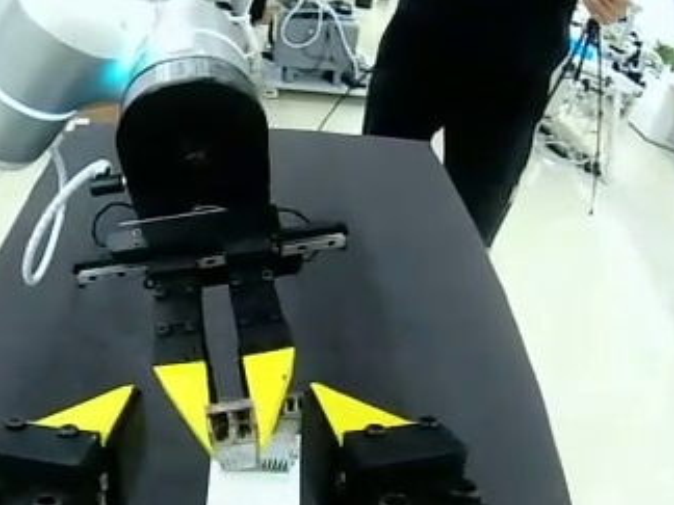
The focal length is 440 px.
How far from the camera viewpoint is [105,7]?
25.1cm

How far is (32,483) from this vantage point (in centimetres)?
5.8

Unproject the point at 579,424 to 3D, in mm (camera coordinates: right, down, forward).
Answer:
(908, 610, 1330)

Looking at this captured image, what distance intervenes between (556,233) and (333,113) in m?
1.394

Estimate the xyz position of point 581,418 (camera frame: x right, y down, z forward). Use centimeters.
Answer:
(92.4, 59.5, 134.8)

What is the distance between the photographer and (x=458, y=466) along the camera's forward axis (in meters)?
0.081

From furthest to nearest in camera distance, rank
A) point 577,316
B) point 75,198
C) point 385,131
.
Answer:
point 577,316, point 385,131, point 75,198

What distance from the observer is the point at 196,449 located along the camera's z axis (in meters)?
0.355

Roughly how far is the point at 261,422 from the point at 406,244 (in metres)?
0.469

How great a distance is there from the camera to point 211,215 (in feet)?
0.654

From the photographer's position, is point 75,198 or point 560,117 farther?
point 560,117

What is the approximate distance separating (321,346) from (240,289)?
11.50 inches

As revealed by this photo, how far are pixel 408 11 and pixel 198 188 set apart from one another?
859 mm

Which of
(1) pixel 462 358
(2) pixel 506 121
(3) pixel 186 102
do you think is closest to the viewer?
(3) pixel 186 102

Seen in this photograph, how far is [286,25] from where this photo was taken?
2.187 m

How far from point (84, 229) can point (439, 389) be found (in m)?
0.479

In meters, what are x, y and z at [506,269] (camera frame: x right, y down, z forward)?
(0.742, 0.076, 1.815)

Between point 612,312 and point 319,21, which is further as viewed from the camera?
point 319,21

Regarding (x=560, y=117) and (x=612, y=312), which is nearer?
(x=612, y=312)

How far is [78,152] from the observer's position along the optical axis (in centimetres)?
61.8

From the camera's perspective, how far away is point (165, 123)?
0.534ft

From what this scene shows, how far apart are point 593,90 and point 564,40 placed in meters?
3.509

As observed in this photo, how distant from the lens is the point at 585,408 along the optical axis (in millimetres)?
1381
